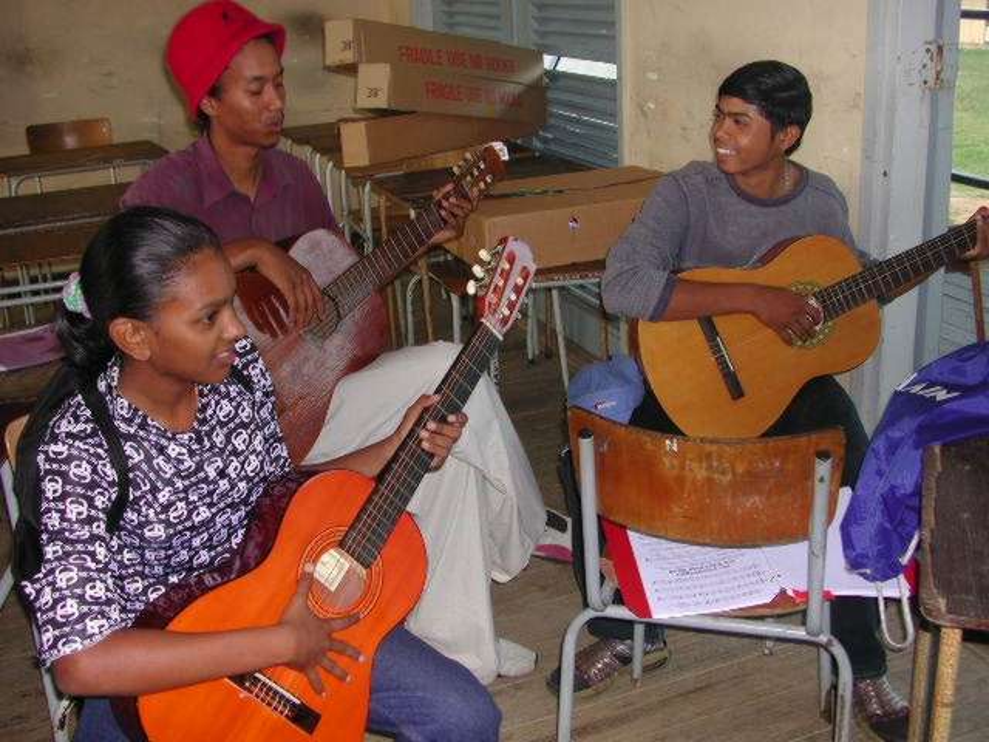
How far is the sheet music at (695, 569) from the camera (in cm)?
195.9
